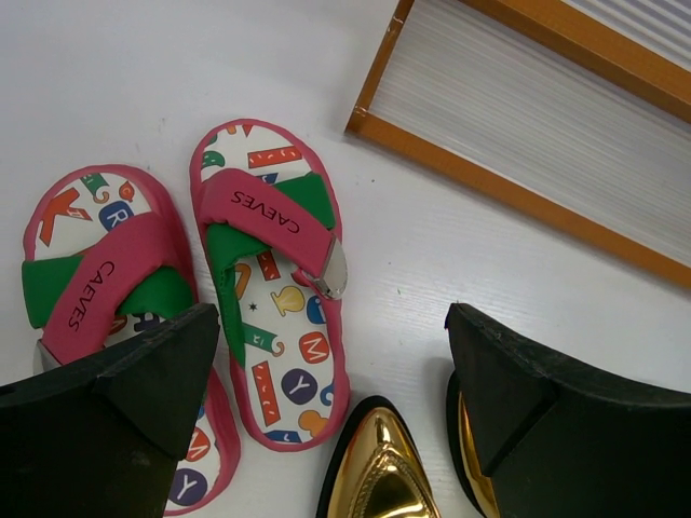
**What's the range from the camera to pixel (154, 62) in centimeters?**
I'd say 34.7 cm.

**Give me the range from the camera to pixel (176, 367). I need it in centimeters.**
Maybe 11.3 cm.

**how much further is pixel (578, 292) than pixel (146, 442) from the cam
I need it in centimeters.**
The gap is 30.3 cm.

